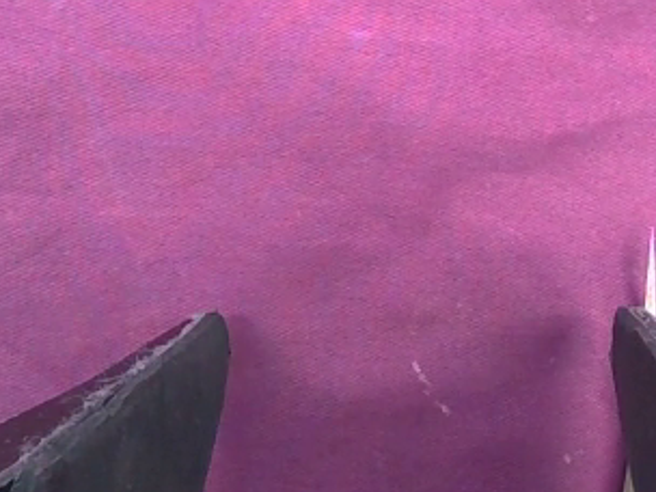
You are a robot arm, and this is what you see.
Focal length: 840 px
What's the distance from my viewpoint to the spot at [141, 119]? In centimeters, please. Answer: 16.2 cm
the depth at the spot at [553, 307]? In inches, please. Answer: 6.5 in
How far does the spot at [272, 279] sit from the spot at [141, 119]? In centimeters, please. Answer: 3.8 cm
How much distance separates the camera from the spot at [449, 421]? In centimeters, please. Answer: 16.6 cm
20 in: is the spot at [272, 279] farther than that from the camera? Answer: no
